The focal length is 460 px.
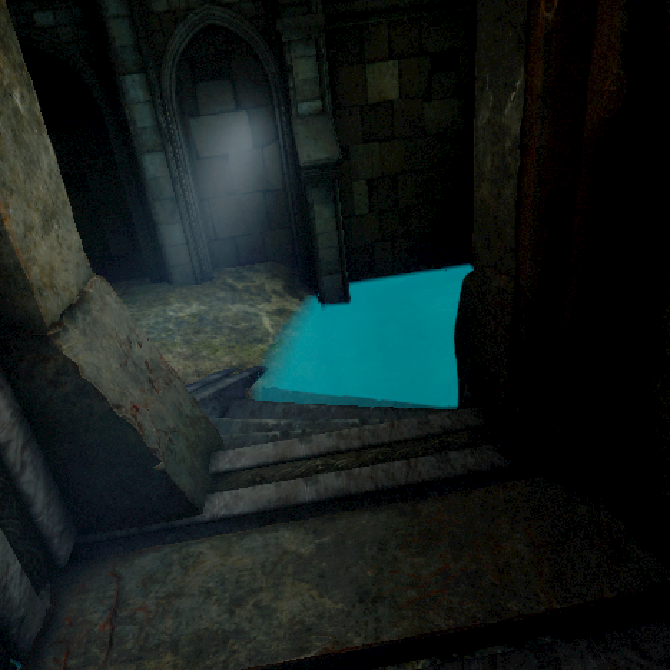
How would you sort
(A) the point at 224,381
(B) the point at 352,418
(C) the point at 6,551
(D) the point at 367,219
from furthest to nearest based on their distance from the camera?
(D) the point at 367,219 → (A) the point at 224,381 → (B) the point at 352,418 → (C) the point at 6,551

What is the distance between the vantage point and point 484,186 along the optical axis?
2.36 meters

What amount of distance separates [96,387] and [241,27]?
7.38 meters

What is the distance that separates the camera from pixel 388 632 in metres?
1.85

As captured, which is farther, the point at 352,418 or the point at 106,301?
the point at 352,418

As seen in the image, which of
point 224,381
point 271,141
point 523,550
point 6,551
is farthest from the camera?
point 271,141

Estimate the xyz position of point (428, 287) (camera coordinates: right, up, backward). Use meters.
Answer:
(1.98, 1.07, -9.83)

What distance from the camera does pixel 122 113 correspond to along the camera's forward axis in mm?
7320

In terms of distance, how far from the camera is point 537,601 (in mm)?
1908

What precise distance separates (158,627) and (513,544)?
152 centimetres

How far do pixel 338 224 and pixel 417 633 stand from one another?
6966 millimetres

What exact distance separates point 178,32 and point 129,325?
6.73 meters

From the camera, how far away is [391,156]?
8.61 m

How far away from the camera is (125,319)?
2.48 meters

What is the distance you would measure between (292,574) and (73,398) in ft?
4.03

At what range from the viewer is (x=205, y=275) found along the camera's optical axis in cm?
889

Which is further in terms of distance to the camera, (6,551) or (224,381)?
(224,381)

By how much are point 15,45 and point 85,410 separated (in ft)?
5.35

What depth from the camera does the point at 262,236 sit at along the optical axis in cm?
923

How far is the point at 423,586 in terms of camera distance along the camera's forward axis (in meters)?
1.99

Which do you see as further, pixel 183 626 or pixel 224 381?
pixel 224 381

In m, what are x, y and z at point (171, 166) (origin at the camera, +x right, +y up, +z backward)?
(-2.91, 3.00, -7.71)

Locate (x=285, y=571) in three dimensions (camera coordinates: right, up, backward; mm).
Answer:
(-222, -1020, -2095)
